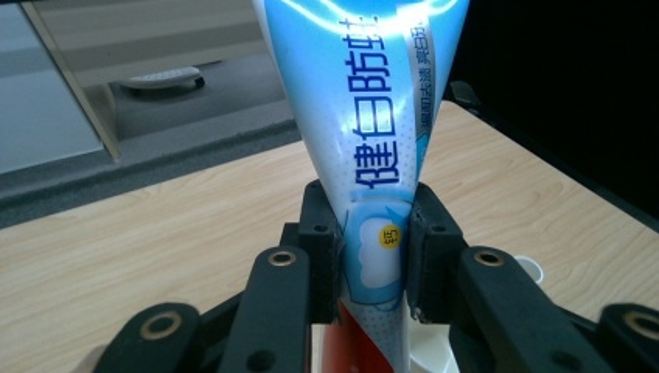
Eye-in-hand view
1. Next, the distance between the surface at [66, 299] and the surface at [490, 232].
Approx. 44.1 cm.
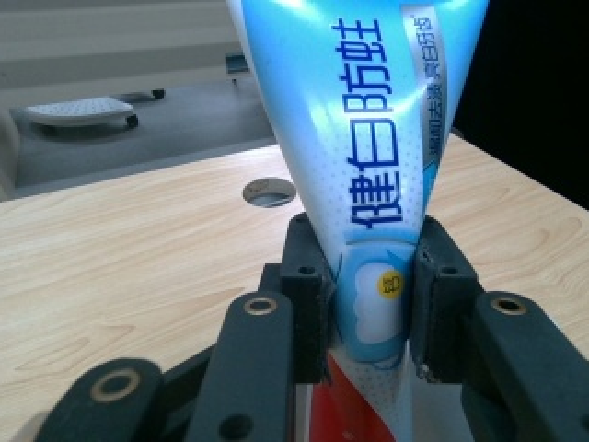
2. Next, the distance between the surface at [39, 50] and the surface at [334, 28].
Approx. 141.4 cm.
